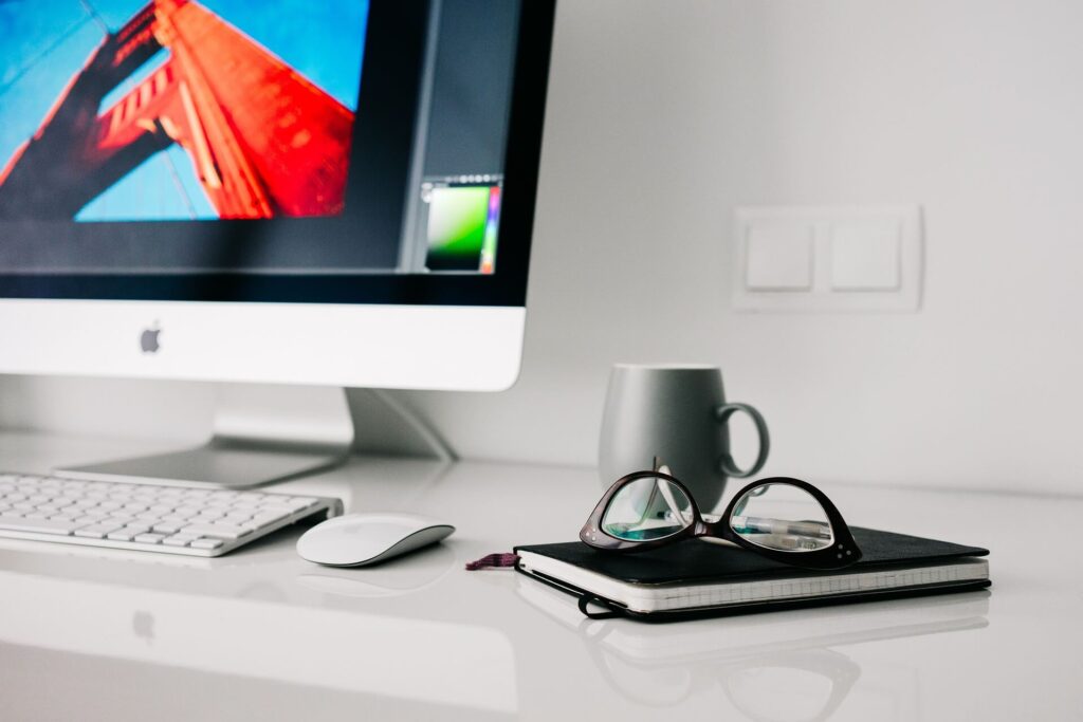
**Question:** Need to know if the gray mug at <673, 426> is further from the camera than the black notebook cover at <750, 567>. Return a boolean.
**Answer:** true

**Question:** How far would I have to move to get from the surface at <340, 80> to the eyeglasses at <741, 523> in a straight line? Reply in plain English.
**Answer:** ~19.5 in

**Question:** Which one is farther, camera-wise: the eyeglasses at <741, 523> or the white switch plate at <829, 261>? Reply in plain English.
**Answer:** Looks like the white switch plate.

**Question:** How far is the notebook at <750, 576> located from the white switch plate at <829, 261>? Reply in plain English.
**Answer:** About 18.2 in apart.

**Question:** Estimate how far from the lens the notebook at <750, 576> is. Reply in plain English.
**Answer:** 24.7 in, roughly.

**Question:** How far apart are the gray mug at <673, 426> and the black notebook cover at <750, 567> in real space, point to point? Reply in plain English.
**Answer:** Just about 8.7 in.

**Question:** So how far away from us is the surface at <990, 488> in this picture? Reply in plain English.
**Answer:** Roughly 39.5 in from the viewpoint.

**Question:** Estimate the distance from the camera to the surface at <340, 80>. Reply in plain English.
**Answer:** It's roughly 38.3 in from the lens.

